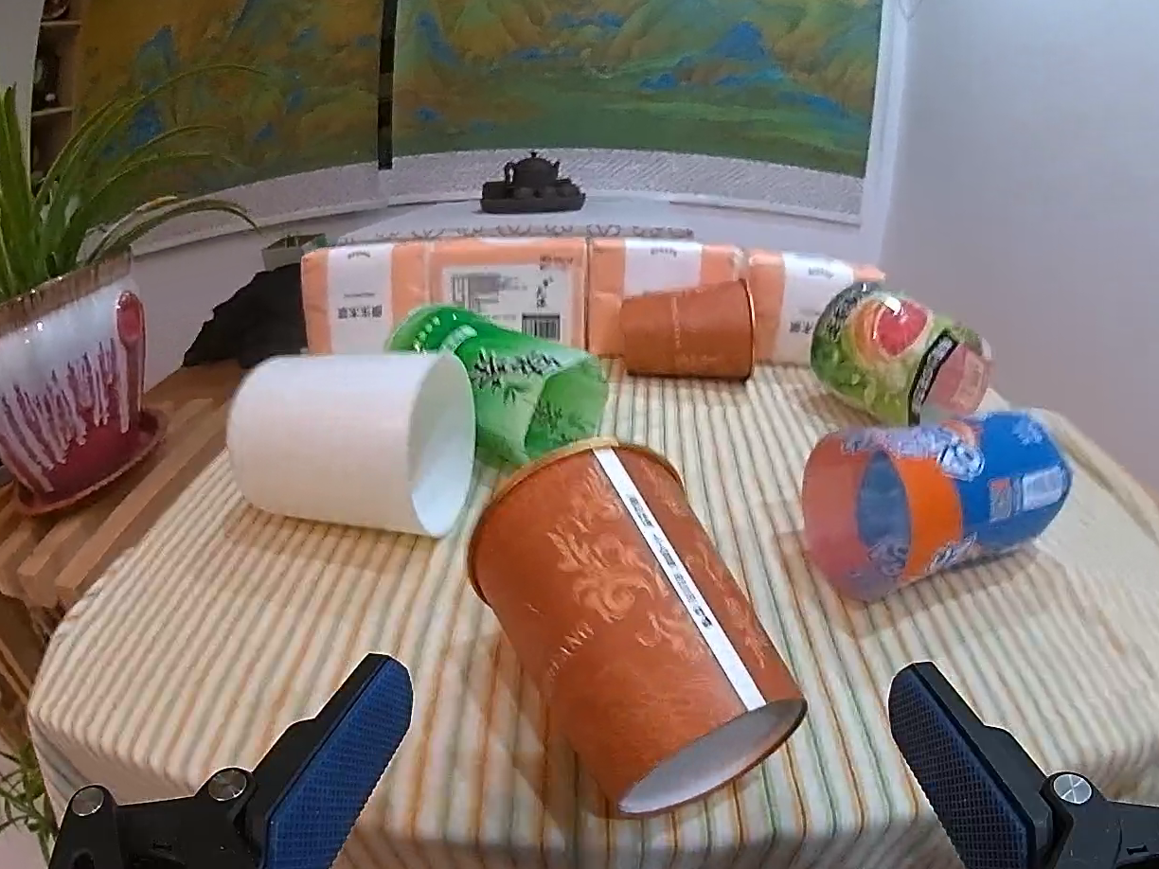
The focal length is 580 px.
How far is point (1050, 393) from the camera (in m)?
0.956
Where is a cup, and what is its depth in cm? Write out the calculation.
Position in the image: (614, 596)
Edge pixels: (532, 678), (727, 568)
Size in pixels = √((727 - 532)² + (678 - 568)²) = 224 px
Physical size ≈ 5.5 cm
Distance = focal length × physical size / size in pixels = 580 × 5.5 / 224 = 14.2 cm
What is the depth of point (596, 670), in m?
0.123
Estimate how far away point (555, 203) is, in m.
1.148
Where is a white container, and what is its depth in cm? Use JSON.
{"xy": [329, 438], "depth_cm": 19.0}
